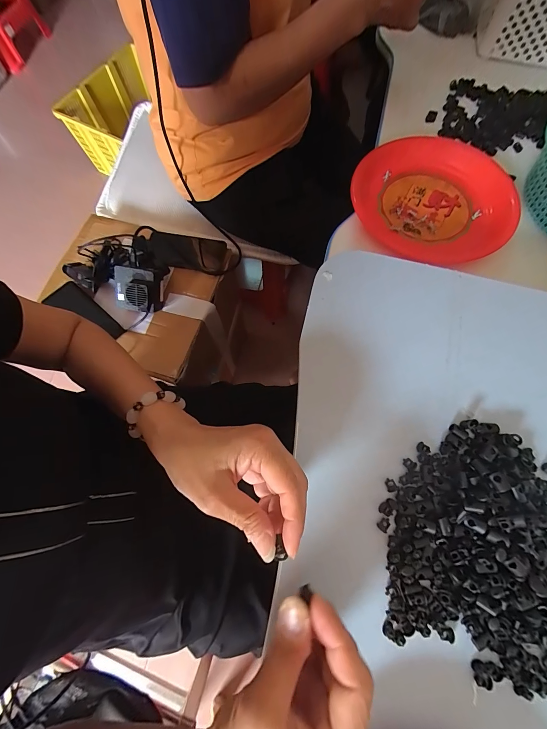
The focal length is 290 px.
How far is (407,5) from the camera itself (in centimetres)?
37.0

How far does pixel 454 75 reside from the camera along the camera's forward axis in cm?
50.2

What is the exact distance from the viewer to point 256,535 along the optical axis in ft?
0.69

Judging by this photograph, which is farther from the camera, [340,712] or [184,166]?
[184,166]

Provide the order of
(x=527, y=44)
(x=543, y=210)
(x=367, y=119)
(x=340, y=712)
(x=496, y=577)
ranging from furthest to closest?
(x=367, y=119) > (x=527, y=44) > (x=543, y=210) > (x=496, y=577) > (x=340, y=712)

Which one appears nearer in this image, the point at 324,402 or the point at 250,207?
the point at 324,402

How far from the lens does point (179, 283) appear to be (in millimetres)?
598

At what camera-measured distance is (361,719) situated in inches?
6.18

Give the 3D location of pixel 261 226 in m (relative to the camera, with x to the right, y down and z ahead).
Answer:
(-0.030, -0.364, 0.769)

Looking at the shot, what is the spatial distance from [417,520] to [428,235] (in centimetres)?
37.1

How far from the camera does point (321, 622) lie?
0.18 m

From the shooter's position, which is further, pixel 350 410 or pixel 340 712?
pixel 350 410

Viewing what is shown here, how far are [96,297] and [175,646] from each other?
1.888 ft

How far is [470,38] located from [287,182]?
1.355 feet

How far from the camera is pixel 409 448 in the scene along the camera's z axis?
0.27 metres

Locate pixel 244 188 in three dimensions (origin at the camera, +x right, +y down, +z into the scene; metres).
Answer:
(-0.061, -0.363, 0.604)

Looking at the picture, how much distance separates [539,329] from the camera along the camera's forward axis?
0.31 m

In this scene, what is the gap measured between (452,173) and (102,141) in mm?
1087

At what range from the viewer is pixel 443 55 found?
20.31 inches

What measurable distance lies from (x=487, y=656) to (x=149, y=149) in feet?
2.79

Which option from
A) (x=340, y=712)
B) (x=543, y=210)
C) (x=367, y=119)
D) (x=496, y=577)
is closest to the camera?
(x=340, y=712)

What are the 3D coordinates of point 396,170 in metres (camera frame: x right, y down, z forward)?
(0.187, -0.295, 0.444)

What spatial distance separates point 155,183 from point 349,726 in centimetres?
77.8
